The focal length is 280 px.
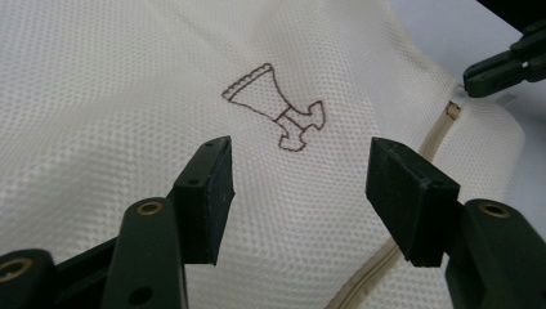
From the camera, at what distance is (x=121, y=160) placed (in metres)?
0.158

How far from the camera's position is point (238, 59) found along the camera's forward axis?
0.229 m

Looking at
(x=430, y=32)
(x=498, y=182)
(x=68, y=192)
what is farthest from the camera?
(x=430, y=32)

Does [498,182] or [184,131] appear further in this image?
[498,182]

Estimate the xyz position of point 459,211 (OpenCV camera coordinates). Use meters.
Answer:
(0.048, 0.015, 0.071)

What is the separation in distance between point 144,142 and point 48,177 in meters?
0.049

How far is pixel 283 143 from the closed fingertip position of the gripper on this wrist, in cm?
9.2

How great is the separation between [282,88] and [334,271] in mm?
138

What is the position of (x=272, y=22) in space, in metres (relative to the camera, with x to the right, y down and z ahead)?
(-0.001, -0.117, 0.246)

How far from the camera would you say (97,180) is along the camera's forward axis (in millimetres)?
152

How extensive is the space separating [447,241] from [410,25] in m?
0.326

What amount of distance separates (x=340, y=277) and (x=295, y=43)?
0.182 meters

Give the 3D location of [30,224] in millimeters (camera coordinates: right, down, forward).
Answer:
(-120, 35, 137)

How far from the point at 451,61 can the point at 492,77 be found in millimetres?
77

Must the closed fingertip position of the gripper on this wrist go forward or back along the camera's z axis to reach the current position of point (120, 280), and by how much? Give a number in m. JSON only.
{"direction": "back", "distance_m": 0.061}

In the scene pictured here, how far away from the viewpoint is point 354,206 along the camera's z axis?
196mm

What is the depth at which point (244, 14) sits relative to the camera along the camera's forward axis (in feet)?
0.840

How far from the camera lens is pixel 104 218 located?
152 millimetres

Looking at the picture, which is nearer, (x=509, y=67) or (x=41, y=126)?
(x=41, y=126)

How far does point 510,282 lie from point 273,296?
0.131m

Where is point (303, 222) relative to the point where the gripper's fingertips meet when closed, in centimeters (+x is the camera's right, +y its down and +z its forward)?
(1.0, 4.2, 7.1)

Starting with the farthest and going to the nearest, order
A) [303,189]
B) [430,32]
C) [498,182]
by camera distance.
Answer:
[430,32]
[498,182]
[303,189]

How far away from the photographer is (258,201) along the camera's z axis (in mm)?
179

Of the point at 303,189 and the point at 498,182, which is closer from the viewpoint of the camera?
the point at 303,189

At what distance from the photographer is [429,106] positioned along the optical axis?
0.268m

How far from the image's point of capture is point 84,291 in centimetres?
6.2

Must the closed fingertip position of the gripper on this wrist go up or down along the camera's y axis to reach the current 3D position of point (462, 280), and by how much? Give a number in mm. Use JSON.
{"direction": "down", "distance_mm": 28}
